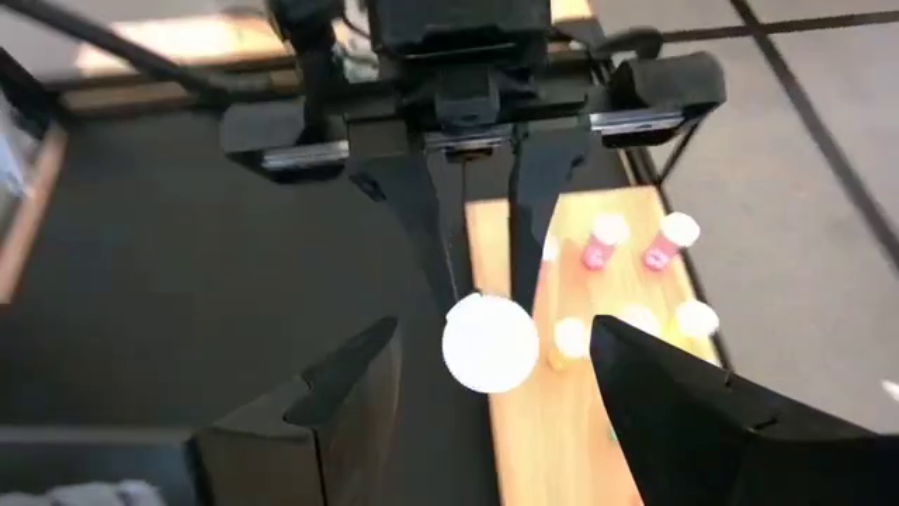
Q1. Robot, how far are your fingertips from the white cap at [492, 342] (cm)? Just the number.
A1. 3.6

